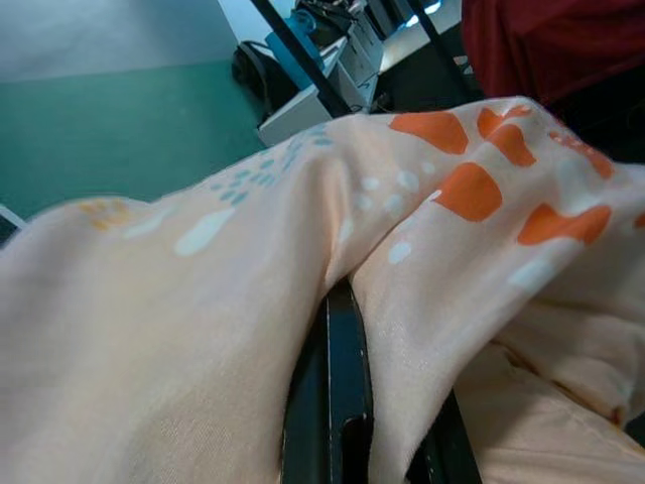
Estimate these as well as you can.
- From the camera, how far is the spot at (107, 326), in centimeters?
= 11.8
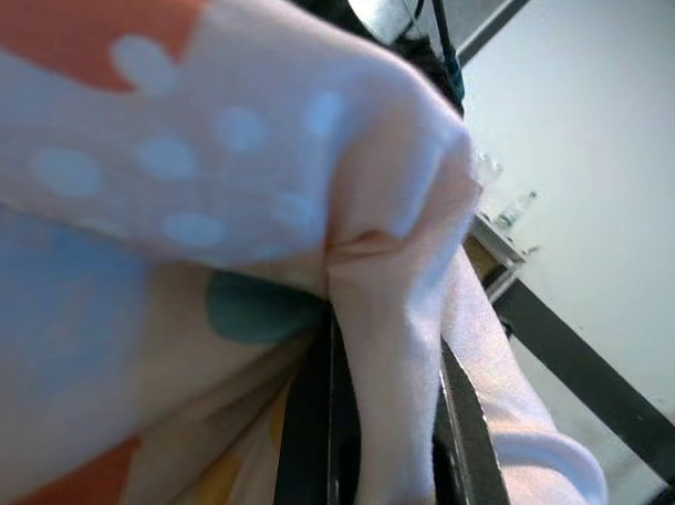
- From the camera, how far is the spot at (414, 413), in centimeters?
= 6.5
